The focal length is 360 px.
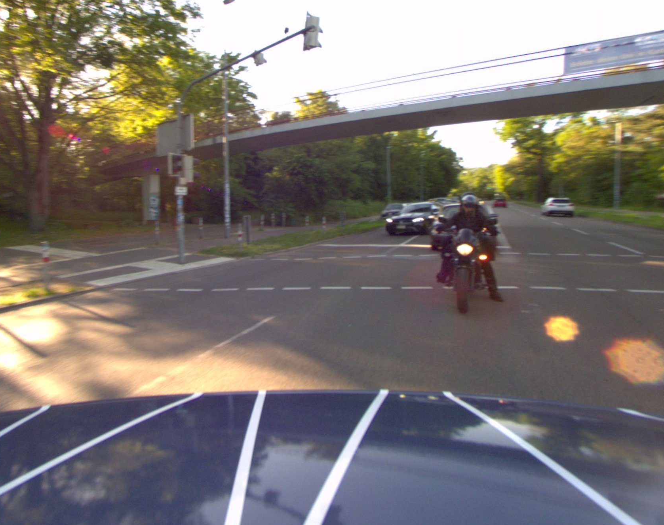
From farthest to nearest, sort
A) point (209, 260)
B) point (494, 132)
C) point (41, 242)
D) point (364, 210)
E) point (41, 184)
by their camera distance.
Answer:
point (494, 132), point (364, 210), point (41, 184), point (41, 242), point (209, 260)

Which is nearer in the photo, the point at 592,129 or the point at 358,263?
the point at 358,263

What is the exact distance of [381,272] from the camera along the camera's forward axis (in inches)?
347

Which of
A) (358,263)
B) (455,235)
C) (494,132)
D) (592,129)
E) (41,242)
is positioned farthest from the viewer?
(494,132)

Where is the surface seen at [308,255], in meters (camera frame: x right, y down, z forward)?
(-0.87, -0.24, 11.86)

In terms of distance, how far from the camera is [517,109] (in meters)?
16.0

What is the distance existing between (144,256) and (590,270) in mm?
11695

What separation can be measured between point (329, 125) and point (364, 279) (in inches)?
470

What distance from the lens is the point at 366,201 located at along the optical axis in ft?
142

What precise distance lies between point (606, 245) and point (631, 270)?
465 centimetres

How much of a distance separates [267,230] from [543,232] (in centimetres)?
1319

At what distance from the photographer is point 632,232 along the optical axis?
1787cm

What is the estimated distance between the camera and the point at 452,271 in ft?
18.9

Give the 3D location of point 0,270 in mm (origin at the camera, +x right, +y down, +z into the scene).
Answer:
(-8979, 329, 8375)

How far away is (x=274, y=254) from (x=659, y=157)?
3168 centimetres

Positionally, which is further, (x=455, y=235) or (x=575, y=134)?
(x=575, y=134)

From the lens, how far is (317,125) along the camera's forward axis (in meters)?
17.5

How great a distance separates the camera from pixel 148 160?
873 inches

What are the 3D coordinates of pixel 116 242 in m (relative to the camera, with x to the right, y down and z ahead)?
(-9.49, -0.79, 14.41)

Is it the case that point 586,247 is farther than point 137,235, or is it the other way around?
point 137,235

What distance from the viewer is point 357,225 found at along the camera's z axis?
74.1 feet

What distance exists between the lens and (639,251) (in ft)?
39.8

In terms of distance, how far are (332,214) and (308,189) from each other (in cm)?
499
